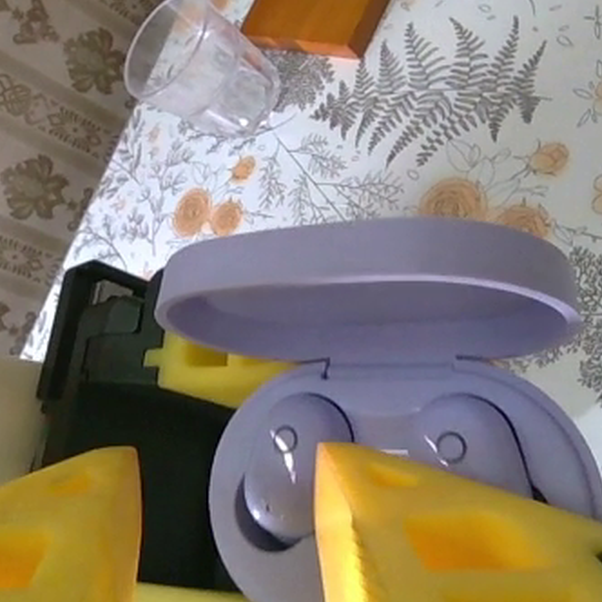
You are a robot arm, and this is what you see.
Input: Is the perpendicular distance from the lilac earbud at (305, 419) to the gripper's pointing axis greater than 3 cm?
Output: No.
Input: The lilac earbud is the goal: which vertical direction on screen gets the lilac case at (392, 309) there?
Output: Down.
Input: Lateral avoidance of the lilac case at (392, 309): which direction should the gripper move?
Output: Left.
